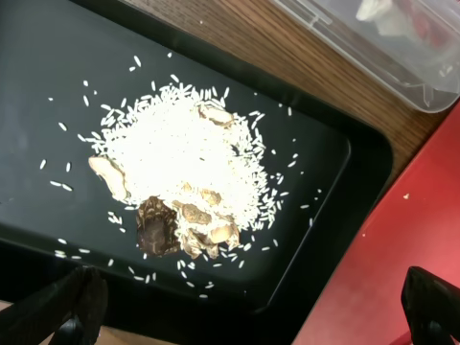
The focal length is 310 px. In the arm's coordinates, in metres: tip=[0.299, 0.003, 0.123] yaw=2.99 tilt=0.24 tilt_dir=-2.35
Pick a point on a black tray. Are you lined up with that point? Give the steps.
Black tray: pixel (53, 47)
Where the gripper would land: (226, 175)
Error right in the image ≈ -0.102 m
Error up in the image ≈ 0.081 m
Image right, in the arm's axes = (cos(yaw), sin(yaw)) = (cos(2.99), sin(2.99)) = (-0.989, 0.151)
Image up, in the arm's axes = (-sin(yaw), cos(yaw)) = (-0.151, -0.989)
Move = error right × image right + error up × image up = -0.102 × (-0.989, 0.151) + 0.081 × (-0.151, -0.989) = (0.089, -0.096) m
Target = tip + move = (0.299, 0.003) + (0.089, -0.096) = (0.388, -0.093) m
Distance to move = √(0.089² + (-0.096)²) = 0.131 m
Lined up (within 0.02 m)? 0.131 ≥ 0.02, so no
